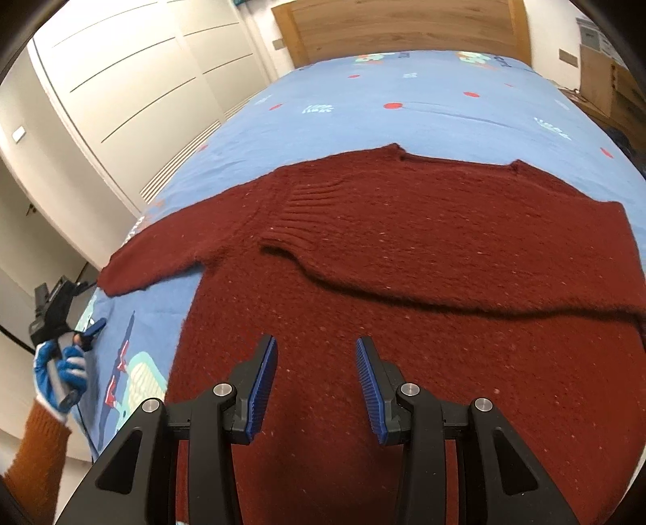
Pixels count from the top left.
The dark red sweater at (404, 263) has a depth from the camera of 19 cm.
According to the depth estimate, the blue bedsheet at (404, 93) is 46 cm from the camera.
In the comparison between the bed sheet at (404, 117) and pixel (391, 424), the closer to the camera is pixel (391, 424).
